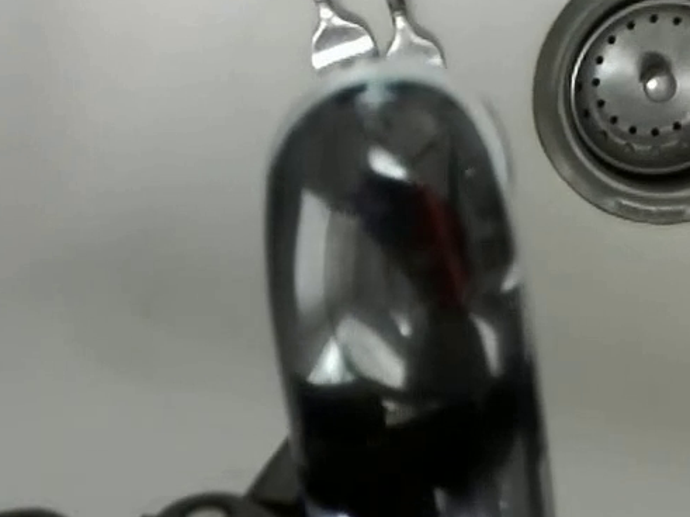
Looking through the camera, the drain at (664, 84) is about 0.434 m away.
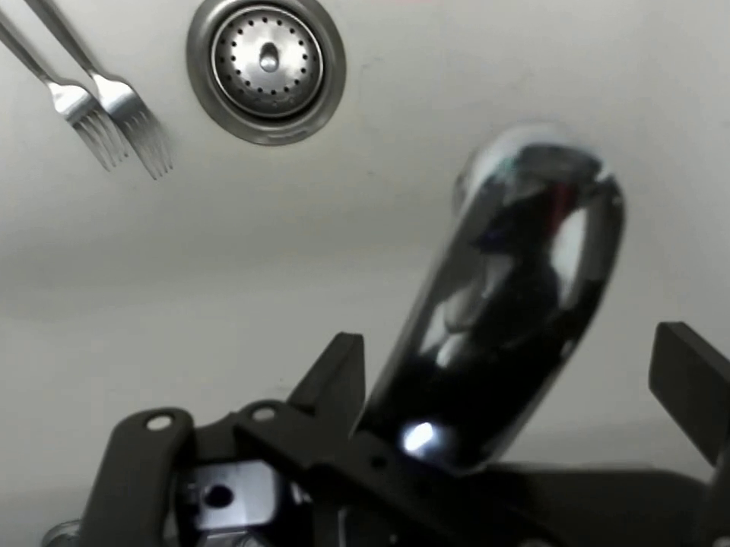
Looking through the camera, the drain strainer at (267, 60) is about 0.414 m away.
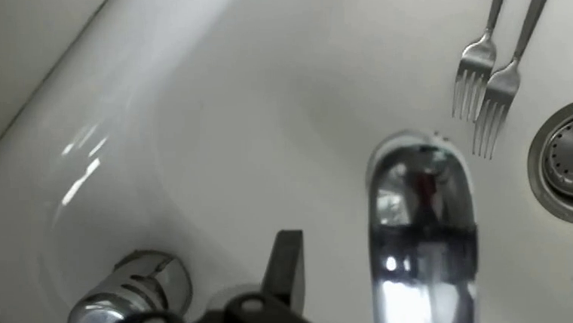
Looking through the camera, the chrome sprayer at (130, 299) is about 0.268 m away.
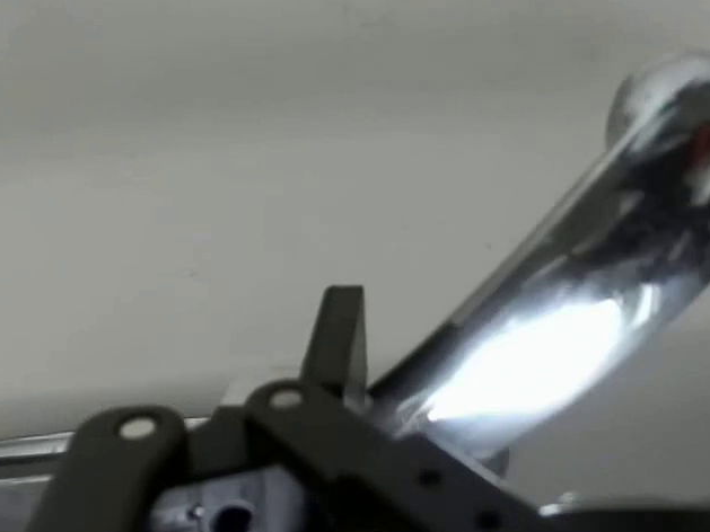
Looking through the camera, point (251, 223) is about 0.501 m away.
